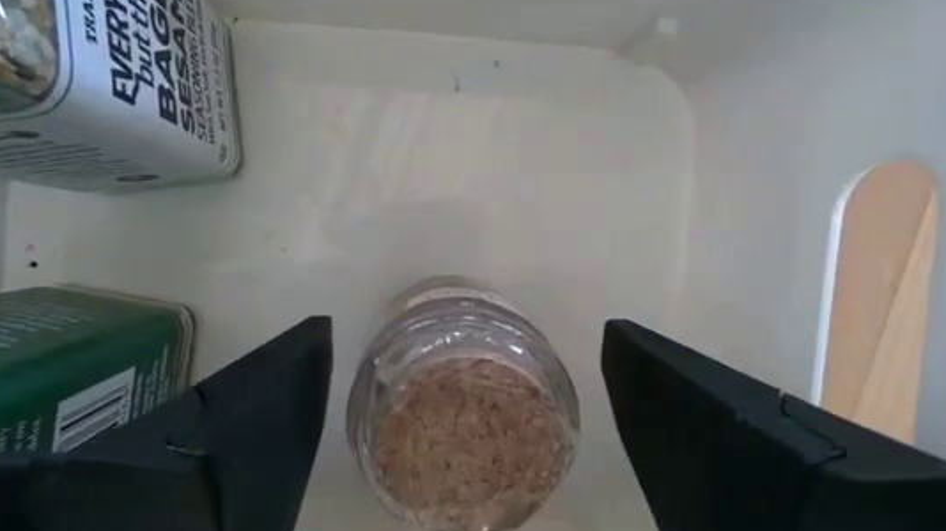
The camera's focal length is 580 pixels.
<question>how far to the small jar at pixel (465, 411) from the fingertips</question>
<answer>approximately 2.3 cm</answer>
